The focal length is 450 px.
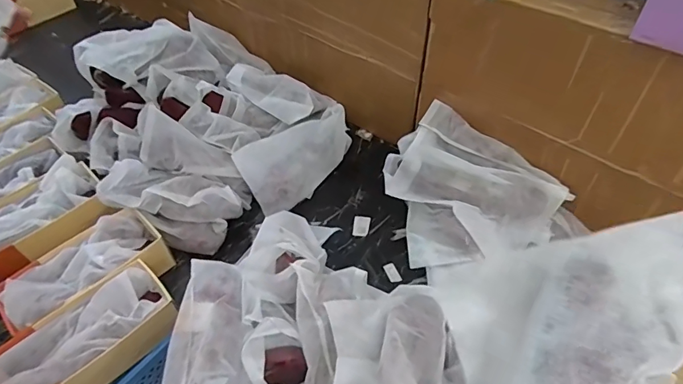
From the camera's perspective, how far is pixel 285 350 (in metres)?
0.629

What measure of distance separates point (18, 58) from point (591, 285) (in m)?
1.665

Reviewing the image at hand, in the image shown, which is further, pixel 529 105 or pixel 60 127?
pixel 60 127

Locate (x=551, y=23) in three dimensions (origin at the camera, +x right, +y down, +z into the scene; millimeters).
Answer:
(307, -248, 681)

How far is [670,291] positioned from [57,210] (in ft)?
3.263

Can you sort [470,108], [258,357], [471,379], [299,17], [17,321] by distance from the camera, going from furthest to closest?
[299,17]
[470,108]
[17,321]
[258,357]
[471,379]

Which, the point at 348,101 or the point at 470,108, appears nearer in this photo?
the point at 470,108

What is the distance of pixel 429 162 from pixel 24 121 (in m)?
0.985

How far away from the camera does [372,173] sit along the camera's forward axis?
103.4cm

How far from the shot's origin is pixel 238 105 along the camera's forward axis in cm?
100.4

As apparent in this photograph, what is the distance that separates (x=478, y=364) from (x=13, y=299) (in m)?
0.760

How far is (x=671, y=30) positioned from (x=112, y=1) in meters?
1.746

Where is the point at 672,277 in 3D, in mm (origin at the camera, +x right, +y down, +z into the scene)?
(201, 52, 285)

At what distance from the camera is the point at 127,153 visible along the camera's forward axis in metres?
0.897

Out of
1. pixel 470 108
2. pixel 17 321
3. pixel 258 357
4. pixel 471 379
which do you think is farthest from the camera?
pixel 470 108

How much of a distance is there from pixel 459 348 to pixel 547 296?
9.0 centimetres

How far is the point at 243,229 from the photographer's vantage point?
0.928 meters

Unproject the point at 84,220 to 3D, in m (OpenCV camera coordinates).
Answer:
(-0.510, 0.056, 0.854)

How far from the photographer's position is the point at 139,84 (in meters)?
0.941

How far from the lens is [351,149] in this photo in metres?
1.079

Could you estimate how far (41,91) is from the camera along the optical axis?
1132mm

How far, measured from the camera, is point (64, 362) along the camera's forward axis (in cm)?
65.5

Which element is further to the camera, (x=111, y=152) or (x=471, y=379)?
(x=111, y=152)
